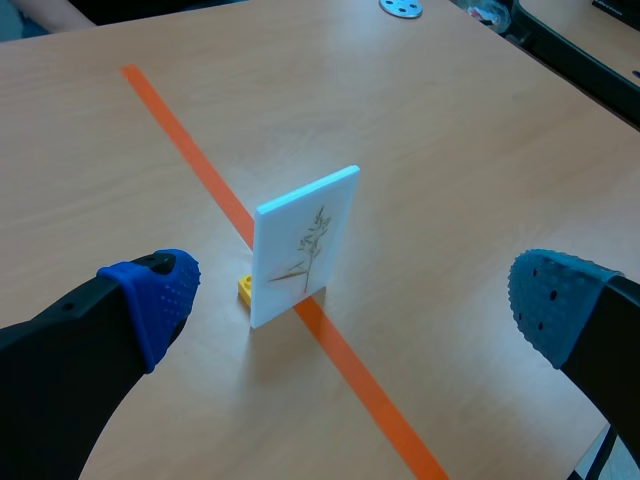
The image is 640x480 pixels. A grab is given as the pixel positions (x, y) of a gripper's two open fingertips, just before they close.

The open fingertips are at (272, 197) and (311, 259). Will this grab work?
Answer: Yes

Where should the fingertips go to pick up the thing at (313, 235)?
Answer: [[248, 256], [356, 190]]

